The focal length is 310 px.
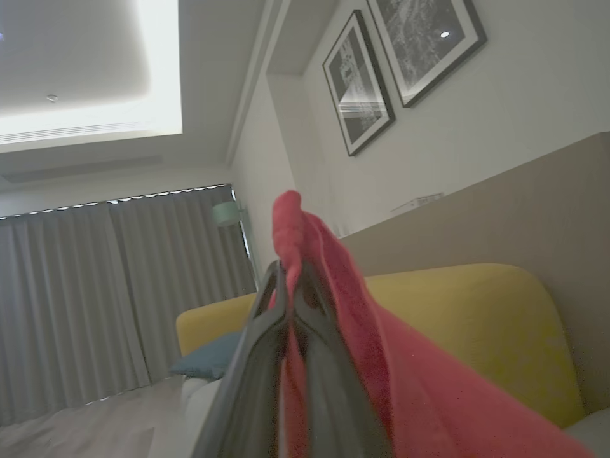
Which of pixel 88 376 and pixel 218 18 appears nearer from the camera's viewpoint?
pixel 218 18

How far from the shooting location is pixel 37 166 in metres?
2.966

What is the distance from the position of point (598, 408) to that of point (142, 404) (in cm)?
294.7

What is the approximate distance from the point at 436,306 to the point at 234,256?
333.9 centimetres

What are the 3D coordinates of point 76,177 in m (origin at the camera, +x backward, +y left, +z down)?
(-3.382, 2.603, -0.588)

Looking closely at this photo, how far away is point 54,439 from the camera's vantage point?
2058 millimetres

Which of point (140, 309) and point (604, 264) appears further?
point (140, 309)

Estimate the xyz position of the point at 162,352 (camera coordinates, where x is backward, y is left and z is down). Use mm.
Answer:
(-3300, 1578, 1371)

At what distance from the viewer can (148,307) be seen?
3361mm

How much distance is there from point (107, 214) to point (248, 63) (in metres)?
2.353

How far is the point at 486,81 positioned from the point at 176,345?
355.8 centimetres

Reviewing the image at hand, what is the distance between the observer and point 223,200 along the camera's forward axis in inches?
155.80

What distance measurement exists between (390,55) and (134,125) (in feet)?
7.979

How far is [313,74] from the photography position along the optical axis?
2172 millimetres

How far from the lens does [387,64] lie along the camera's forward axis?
1502 millimetres

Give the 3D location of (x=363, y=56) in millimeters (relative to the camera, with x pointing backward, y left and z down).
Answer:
(-1631, -297, -884)

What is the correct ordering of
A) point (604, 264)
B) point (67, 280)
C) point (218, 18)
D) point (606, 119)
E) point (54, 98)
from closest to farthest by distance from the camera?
1. point (604, 264)
2. point (606, 119)
3. point (218, 18)
4. point (54, 98)
5. point (67, 280)

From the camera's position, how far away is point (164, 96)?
8.801ft

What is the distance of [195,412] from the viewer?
1.148 metres

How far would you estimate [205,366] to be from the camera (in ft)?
5.043

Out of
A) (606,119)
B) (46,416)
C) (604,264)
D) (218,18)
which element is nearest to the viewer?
(604,264)

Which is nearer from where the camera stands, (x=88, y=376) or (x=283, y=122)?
(x=283, y=122)

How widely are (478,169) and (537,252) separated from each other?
0.498 m
